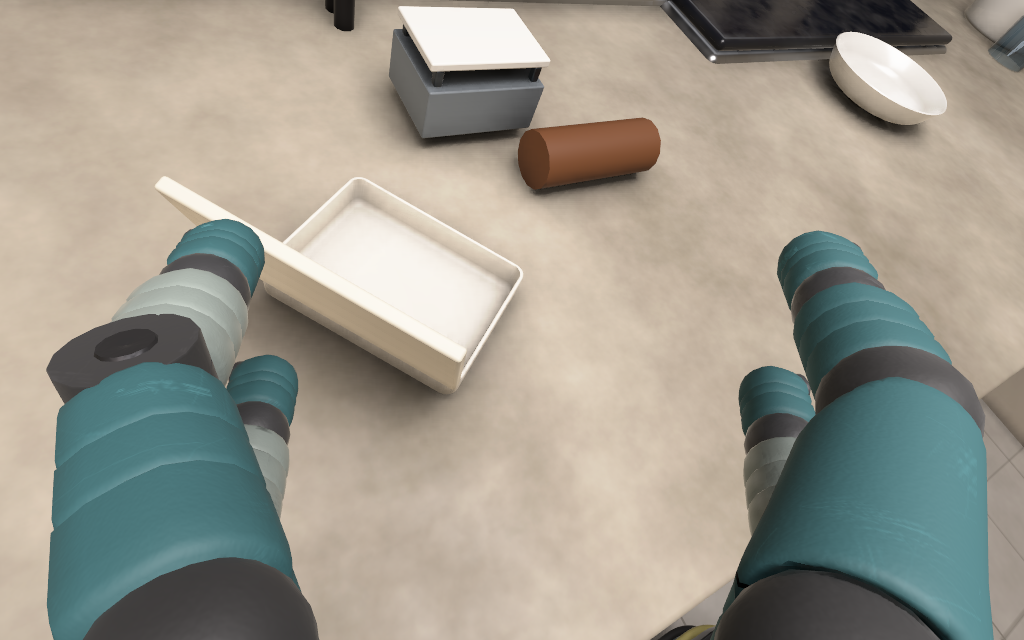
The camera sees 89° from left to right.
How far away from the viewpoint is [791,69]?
834 mm

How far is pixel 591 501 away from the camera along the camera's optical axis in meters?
0.368

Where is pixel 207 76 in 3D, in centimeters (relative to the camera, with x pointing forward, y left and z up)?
(46.9, 27.5, 22.0)

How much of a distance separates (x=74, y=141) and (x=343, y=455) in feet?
1.061

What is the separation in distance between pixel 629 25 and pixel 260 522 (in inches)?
33.60

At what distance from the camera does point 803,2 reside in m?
0.920

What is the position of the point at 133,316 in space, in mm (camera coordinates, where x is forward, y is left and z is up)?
(78, 57, 1)

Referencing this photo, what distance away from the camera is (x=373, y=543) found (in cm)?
31.5

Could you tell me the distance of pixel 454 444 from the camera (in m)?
0.361

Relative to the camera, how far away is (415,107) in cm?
47.8

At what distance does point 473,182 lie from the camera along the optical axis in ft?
1.631

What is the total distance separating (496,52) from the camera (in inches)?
18.18

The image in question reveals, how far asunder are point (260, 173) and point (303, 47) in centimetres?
18.1

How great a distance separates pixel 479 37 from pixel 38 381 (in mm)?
416

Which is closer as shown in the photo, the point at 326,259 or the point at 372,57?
the point at 326,259

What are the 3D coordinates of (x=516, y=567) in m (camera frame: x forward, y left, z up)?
(0.331, -0.003, -0.158)

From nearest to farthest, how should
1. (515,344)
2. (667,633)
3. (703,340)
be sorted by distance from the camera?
(515,344)
(703,340)
(667,633)

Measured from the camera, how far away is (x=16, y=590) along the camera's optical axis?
259mm

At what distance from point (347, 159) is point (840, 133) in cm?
71.5

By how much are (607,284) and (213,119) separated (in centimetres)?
37.3

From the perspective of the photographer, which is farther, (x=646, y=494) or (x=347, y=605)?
(x=646, y=494)

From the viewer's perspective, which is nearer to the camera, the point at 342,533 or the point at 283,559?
the point at 283,559

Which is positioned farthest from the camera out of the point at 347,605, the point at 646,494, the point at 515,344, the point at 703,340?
the point at 703,340
